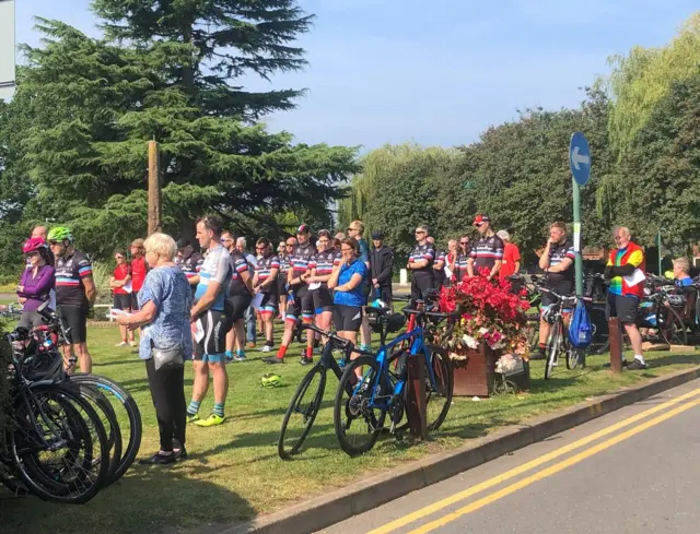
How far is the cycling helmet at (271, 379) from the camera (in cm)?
957.8
